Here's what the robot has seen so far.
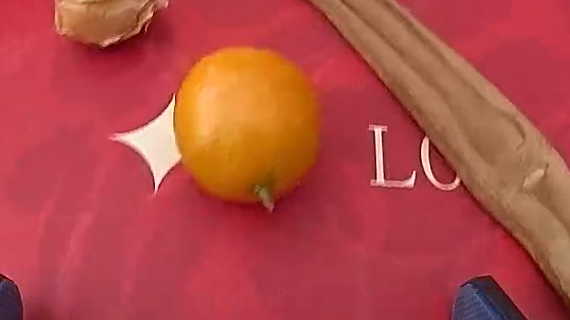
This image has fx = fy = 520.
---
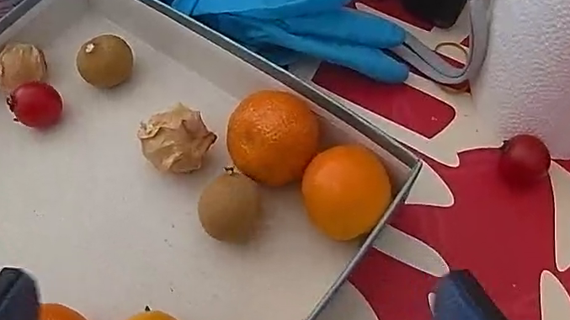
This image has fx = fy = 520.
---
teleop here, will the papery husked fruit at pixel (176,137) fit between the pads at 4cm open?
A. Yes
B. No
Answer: A.
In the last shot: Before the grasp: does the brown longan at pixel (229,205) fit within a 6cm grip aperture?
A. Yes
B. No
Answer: A.
